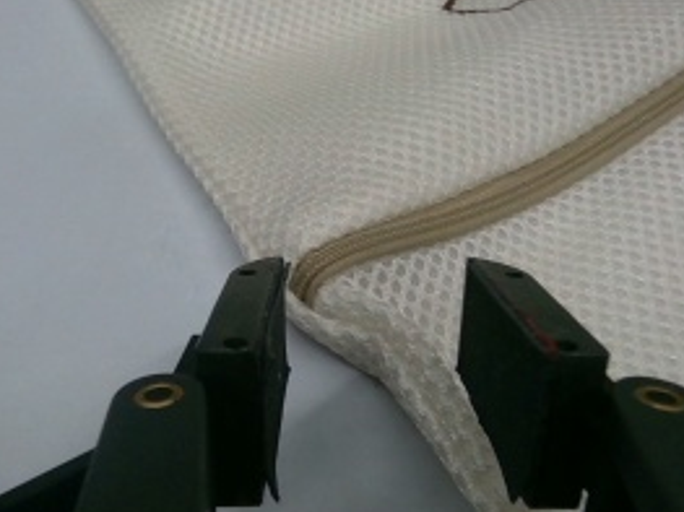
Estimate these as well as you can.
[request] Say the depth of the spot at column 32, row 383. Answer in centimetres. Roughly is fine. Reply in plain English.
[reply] Looking through the camera, the spot at column 32, row 383 is about 12 centimeters away.
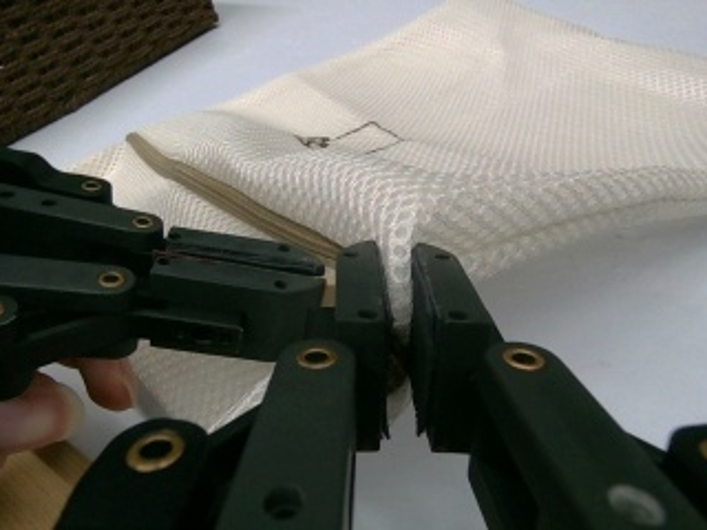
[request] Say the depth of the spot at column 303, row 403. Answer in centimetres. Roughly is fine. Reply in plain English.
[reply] Looking through the camera, the spot at column 303, row 403 is about 6 centimeters away.
